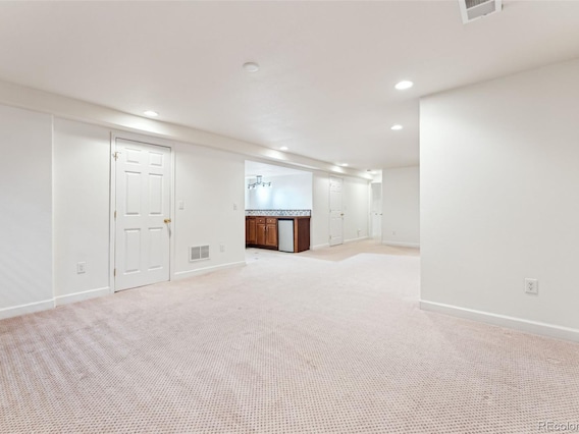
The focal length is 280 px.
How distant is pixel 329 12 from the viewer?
1.74 metres

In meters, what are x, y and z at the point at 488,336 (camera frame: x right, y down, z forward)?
(1.63, 0.98, 2.40)

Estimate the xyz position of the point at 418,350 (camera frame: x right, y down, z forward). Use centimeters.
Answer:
(95, 99, 215)

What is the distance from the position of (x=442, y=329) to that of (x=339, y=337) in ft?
3.08

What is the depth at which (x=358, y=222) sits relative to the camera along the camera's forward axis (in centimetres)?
966

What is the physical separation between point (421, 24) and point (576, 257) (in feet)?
7.04

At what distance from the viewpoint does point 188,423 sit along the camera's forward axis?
4.49 ft

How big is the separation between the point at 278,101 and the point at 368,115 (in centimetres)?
128

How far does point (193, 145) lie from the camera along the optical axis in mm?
4426

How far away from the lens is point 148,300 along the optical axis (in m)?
3.26

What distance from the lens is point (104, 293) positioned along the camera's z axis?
135 inches

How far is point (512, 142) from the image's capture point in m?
2.55

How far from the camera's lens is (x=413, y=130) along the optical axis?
4478 millimetres

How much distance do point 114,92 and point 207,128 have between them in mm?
1505

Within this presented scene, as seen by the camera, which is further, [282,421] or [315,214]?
[315,214]

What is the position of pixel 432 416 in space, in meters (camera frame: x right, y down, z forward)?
(0.72, 1.00, 1.46)

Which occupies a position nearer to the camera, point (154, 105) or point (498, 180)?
point (498, 180)

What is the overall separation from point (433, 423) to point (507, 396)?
55 centimetres

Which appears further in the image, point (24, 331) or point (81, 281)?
point (81, 281)

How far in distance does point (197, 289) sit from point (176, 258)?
0.80m

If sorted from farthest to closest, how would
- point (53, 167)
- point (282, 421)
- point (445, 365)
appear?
1. point (53, 167)
2. point (445, 365)
3. point (282, 421)

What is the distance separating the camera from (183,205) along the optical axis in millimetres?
4328

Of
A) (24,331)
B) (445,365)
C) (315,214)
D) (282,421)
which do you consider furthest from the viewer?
(315,214)
